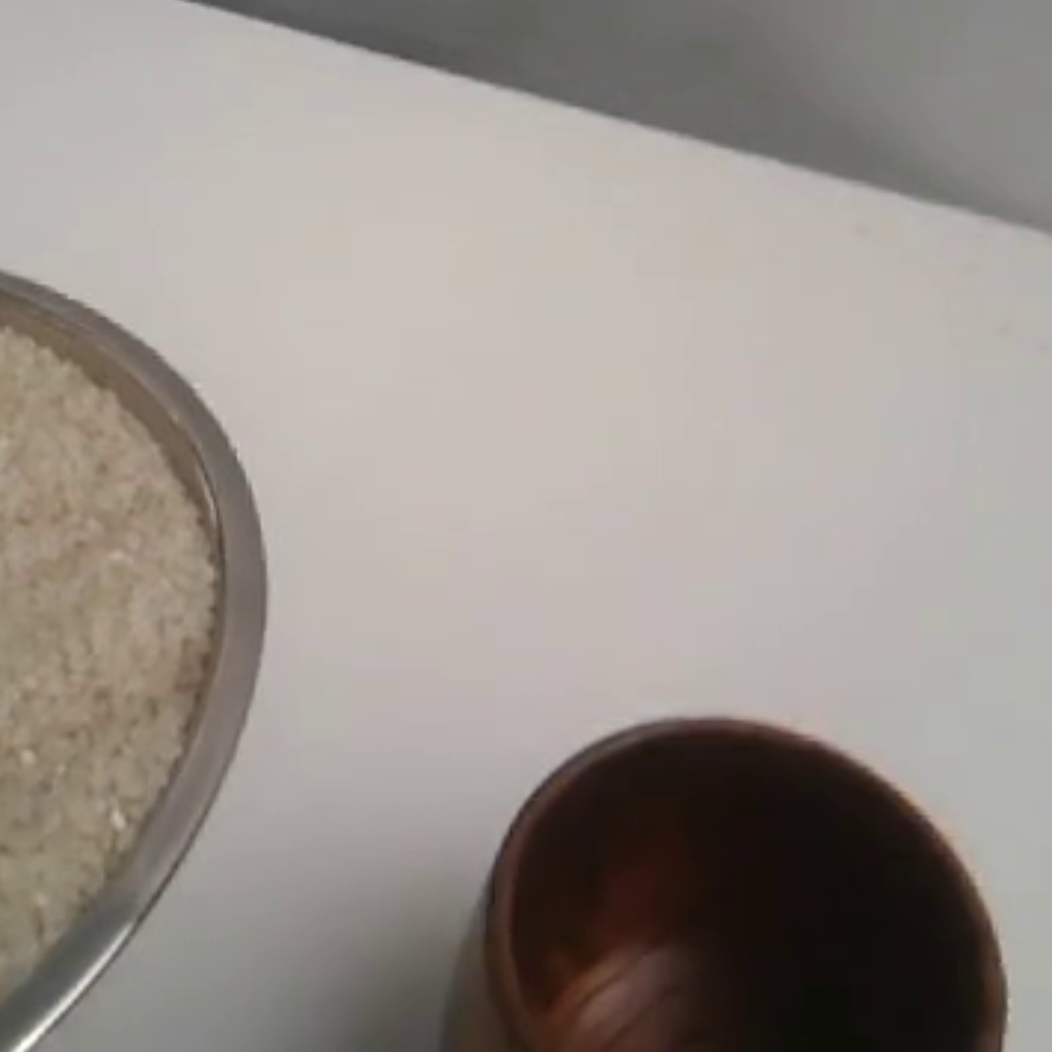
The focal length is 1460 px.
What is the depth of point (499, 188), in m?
0.451
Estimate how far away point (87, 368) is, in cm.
32.6
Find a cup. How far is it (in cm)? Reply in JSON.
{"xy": [727, 934], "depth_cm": 23.0}
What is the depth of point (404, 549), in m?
0.336
